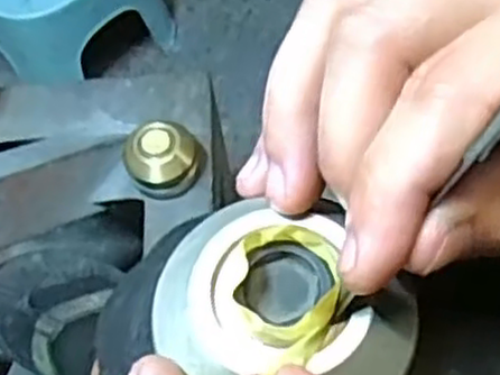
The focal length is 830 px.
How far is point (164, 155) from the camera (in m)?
0.68
